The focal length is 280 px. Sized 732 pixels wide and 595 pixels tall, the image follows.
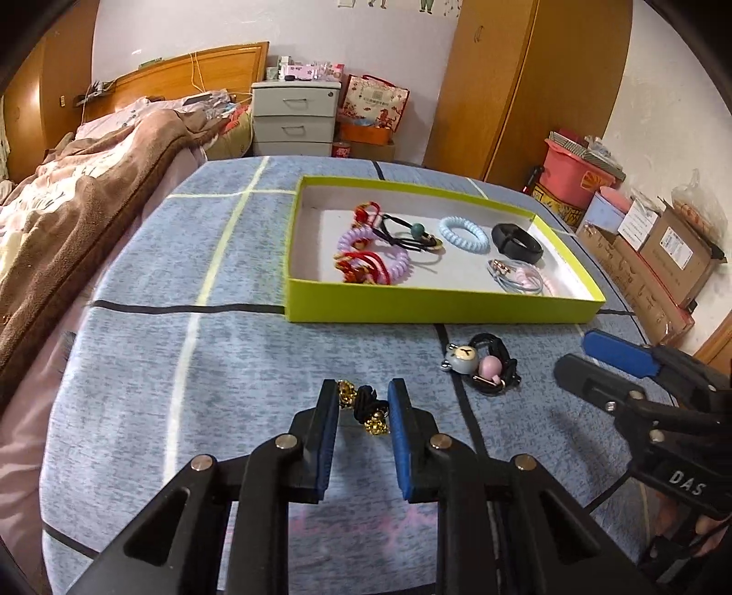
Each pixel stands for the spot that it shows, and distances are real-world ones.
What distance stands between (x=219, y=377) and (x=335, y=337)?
7.0 centimetres

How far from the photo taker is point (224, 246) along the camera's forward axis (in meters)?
0.201

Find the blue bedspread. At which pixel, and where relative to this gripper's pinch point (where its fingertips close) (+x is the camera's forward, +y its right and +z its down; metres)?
[229, 366], offset (0.007, -0.071, -0.007)

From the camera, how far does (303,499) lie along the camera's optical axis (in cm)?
6.5

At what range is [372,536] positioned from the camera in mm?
94

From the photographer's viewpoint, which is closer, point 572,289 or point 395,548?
point 395,548

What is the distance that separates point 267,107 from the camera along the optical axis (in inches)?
37.05

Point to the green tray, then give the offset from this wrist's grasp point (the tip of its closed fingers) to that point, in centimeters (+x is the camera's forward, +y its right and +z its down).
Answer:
(439, 308), offset (3.5, 4.7, -3.9)

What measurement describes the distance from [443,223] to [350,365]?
0.588 ft

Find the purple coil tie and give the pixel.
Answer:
[389,263]

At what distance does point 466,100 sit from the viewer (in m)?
0.985

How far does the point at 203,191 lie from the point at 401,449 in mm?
318

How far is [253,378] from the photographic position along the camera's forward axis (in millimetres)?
137

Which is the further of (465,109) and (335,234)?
(465,109)

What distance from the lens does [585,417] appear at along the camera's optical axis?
147 mm

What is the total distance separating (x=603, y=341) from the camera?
0.129 metres

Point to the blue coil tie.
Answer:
(463, 234)

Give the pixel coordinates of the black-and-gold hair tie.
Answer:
(366, 408)

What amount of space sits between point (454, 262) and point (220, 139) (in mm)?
1033

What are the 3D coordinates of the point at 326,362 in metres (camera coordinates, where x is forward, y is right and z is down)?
(0.151, -0.019, 0.026)

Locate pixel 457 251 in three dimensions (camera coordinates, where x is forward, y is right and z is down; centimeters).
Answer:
(23.9, 8.6, -5.7)

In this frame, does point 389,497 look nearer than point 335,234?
Yes
